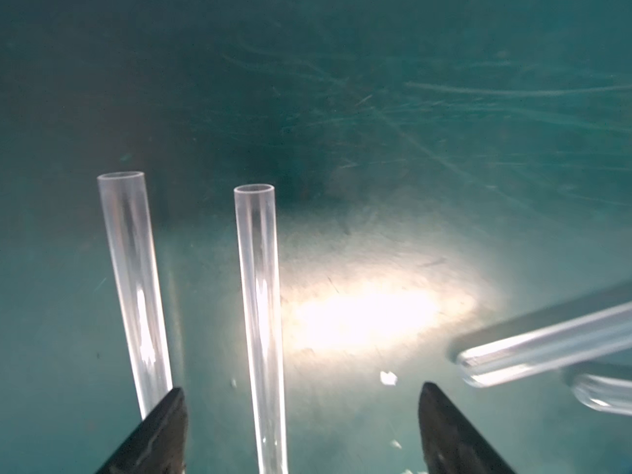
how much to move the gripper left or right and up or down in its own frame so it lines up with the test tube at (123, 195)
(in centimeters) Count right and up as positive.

(-7.2, 2.9)

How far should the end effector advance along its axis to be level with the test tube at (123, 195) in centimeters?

5.5

